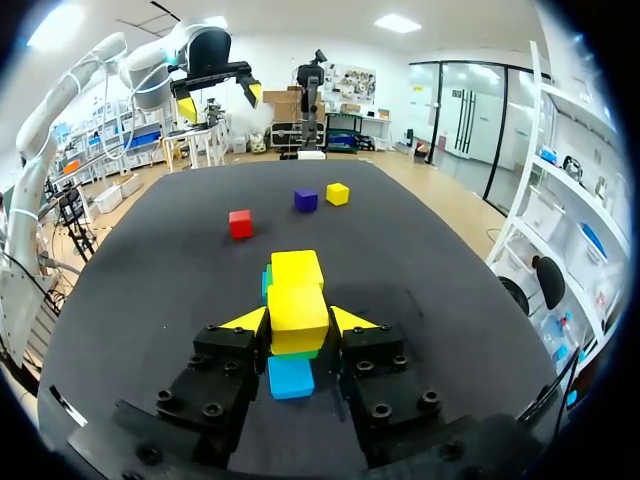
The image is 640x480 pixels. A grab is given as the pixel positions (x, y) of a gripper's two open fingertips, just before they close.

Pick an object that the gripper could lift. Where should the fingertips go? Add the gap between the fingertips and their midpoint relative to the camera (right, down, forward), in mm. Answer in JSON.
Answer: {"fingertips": [[225, 231], [258, 226]], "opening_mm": 51, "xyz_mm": [-95, -7, 305]}

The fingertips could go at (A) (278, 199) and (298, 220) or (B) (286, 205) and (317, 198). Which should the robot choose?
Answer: B

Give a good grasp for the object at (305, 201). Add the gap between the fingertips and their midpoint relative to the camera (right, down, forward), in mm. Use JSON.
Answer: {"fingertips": [[288, 203], [322, 204]], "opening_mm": 60, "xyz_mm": [-1, -52, 372]}

